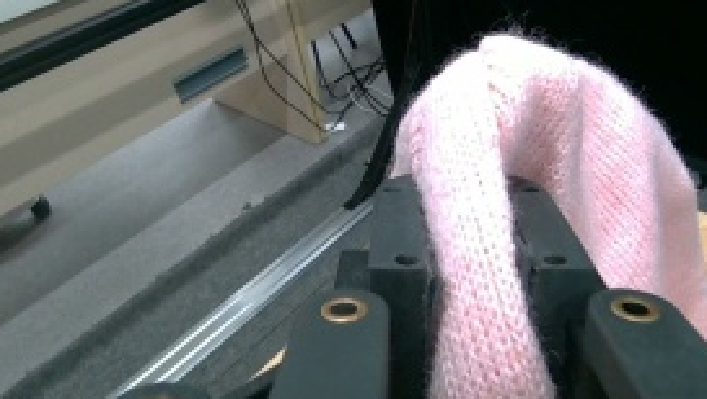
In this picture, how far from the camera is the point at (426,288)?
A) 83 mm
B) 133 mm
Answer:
A)
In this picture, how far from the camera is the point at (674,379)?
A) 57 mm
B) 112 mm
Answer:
A)
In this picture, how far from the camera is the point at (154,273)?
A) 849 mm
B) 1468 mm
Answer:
B)
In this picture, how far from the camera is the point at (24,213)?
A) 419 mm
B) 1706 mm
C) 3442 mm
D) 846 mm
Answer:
B)
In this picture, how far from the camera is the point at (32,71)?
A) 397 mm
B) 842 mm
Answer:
B)
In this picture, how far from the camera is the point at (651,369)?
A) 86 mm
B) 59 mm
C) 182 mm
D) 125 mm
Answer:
B)
